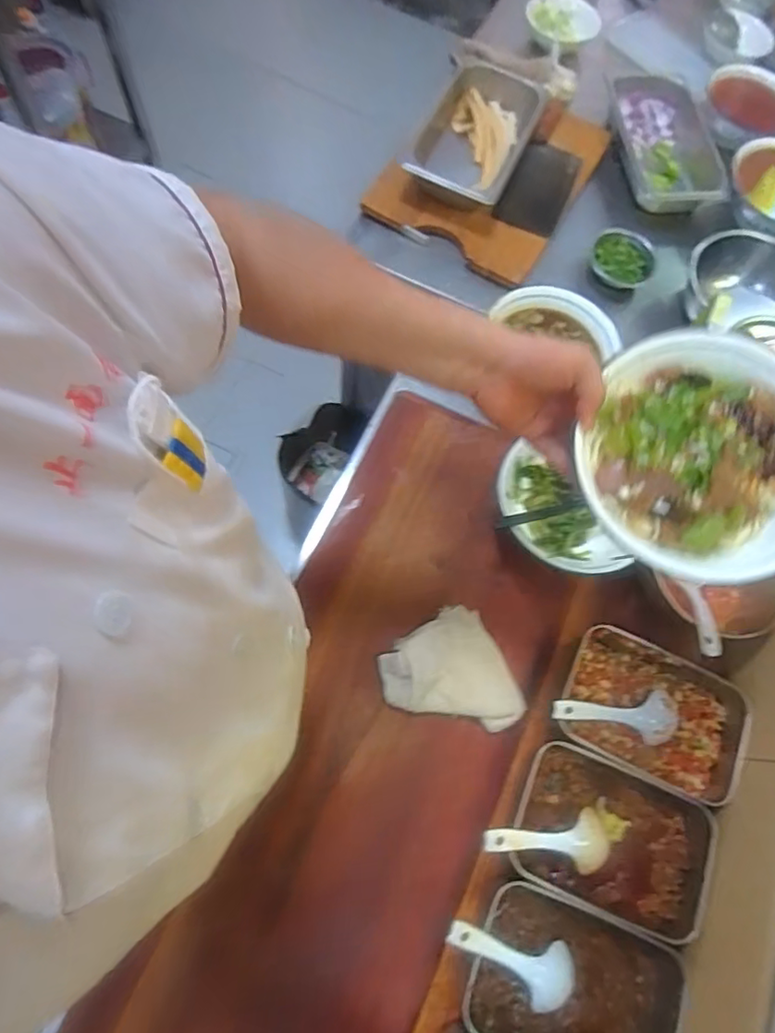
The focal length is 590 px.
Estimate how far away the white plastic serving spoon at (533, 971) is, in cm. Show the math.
Edges: (445, 942), (574, 968)
True size parallel to the image plane: about 13.6 cm
Size in the image = sqrt((574 - 445)^2 + (968 - 942)^2) = 132 px
Depth = focal length * true size / size in the image = 590 * 13.6 / 132 = 60.8 cm
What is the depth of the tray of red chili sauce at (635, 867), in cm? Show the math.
Edges: (520, 800), (707, 887)
True size parallel to the image plane: about 24.1 cm
Size in the image = sqrt((707 - 520)^2 + (887 - 800)^2) = 206 px
Depth = focal length * true size / size in the image = 590 * 24.1 / 206 = 69.0 cm
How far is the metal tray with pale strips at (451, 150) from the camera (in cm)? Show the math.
Edges: (509, 72), (441, 197)
True size parallel to the image plane: about 25.8 cm
Size in the image = sqrt((509 - 441)^2 + (197 - 72)^2) = 142 px
Depth = focal length * true size / size in the image = 590 * 25.8 / 142 = 107.2 cm
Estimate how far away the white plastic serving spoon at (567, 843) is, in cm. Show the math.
Edges: (482, 849), (601, 822)
True size parallel to the image plane: about 13.6 cm
Size in the image = sqrt((601 - 482)^2 + (849 - 822)^2) = 122 px
Depth = focal length * true size / size in the image = 590 * 13.6 / 122 = 65.8 cm
